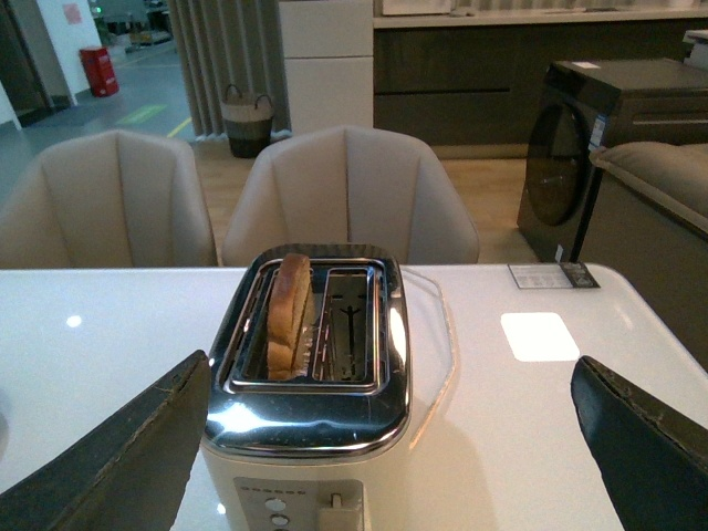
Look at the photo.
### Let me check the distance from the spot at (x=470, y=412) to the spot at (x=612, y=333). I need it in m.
0.274

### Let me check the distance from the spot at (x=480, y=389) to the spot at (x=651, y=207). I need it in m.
1.176

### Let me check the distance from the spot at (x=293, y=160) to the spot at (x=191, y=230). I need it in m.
0.251

